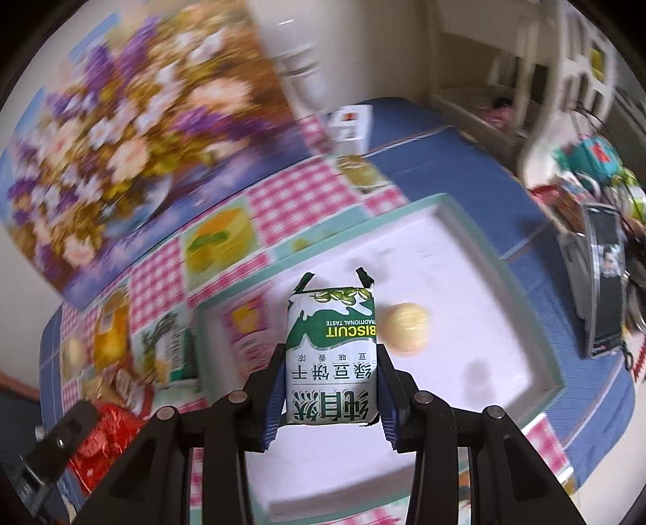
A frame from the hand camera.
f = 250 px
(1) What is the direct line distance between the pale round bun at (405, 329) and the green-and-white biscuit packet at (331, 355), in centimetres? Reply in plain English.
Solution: The actual distance between the pale round bun at (405, 329) and the green-and-white biscuit packet at (331, 355) is close to 9.5 centimetres.
